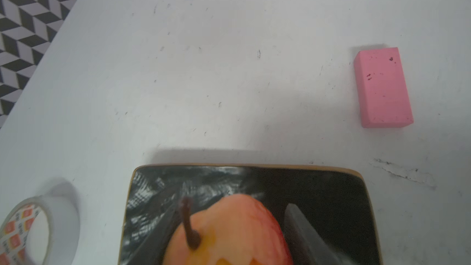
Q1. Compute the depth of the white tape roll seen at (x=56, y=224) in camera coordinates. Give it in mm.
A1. 187 mm

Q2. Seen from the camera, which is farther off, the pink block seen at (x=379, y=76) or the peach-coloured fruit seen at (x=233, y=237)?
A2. The pink block

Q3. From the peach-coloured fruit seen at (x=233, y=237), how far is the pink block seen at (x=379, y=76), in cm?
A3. 16 cm

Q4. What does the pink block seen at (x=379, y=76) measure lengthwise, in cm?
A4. 6 cm

